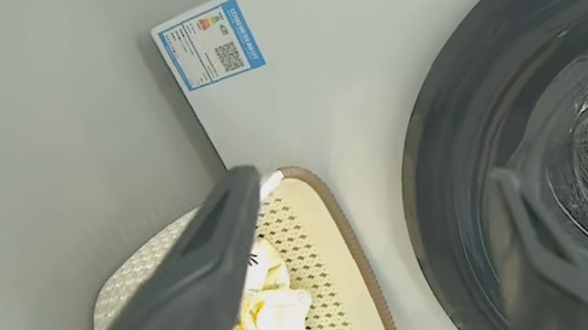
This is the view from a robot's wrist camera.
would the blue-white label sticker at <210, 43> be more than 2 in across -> Yes.
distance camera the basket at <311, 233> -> 60.3 cm.
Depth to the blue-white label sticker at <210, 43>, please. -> 56.6 cm.
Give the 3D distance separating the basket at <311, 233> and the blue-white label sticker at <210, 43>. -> 21.4 cm.
